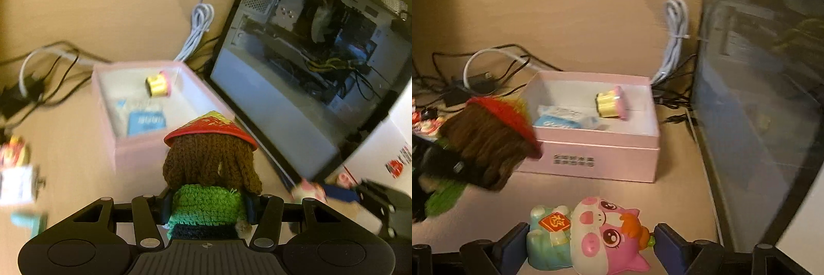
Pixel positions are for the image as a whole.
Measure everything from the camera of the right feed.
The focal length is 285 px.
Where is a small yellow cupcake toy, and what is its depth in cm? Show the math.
Pixel: (610, 103)
Opposite edges: (596, 108), (626, 102)
Size in the image = sqrt((626 - 596)**2 + (108 - 102)**2) = 31 px
Actual size ~ 5.1 cm
Distance = focal length * actual size / size in the image = 285 * 5.1 / 31 = 46.9 cm
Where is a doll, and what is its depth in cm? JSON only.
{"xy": [488, 147], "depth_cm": 18.7}
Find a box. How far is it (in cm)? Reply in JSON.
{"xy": [598, 154], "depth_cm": 33.7}
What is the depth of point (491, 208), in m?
0.32
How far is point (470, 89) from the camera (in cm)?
48.5
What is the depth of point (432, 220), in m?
0.30
